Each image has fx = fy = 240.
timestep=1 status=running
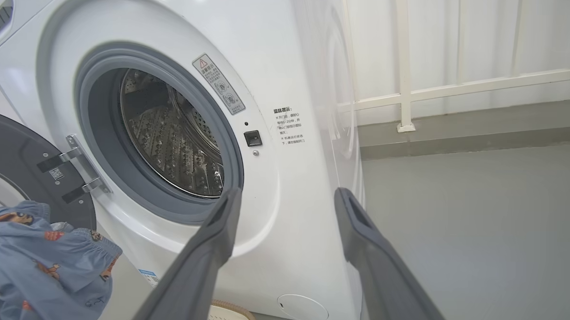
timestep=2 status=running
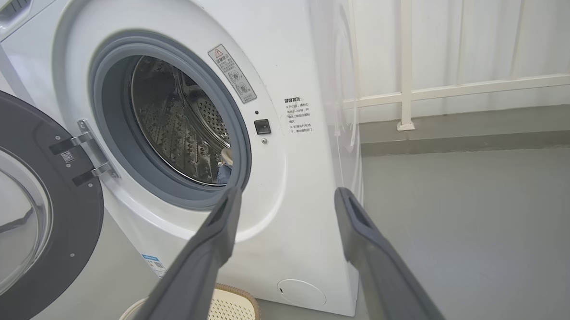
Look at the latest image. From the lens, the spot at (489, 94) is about 39 inches away.
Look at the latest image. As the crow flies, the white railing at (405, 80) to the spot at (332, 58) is 30 inches.
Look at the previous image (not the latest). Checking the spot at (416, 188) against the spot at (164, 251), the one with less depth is the spot at (164, 251).
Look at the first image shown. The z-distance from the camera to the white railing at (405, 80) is 36 inches.
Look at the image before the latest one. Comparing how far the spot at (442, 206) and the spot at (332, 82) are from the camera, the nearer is the spot at (332, 82).
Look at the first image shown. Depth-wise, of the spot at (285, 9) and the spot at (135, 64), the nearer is the spot at (285, 9).
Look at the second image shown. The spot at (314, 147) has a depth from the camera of 12 inches.
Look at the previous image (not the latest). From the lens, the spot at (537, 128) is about 32 inches away.
